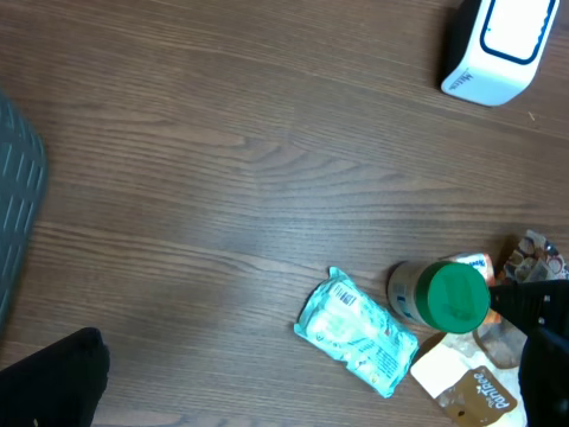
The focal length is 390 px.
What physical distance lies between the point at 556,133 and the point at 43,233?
0.612 metres

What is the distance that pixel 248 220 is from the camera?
1.331 ft

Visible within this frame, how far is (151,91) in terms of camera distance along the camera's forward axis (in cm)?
40.2

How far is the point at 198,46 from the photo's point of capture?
417 millimetres

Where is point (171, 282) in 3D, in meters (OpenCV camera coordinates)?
(-0.112, 0.069, 0.385)

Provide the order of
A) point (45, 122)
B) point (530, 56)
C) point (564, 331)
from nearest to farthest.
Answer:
point (564, 331), point (45, 122), point (530, 56)

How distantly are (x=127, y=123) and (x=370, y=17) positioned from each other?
30.7 centimetres

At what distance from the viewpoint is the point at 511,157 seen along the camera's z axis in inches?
18.67

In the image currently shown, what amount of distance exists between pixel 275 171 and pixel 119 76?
18.7 centimetres

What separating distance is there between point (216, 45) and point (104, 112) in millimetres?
137

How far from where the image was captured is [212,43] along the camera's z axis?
420 mm

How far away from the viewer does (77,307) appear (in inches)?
14.49

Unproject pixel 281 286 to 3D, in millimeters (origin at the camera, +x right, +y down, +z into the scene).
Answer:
(-3, 76, 404)

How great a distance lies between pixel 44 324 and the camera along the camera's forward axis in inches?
14.24

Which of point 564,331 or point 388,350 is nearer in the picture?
point 564,331

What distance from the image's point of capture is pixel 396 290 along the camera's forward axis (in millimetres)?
397

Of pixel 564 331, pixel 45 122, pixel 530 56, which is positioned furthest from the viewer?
pixel 530 56

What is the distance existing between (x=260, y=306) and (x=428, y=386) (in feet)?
0.665

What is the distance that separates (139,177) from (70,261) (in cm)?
10.3

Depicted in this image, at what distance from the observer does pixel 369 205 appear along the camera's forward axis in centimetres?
43.2

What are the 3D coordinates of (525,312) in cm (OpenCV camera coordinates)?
(23.5, 9.6, 36.4)

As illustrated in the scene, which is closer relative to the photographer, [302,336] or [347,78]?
[302,336]
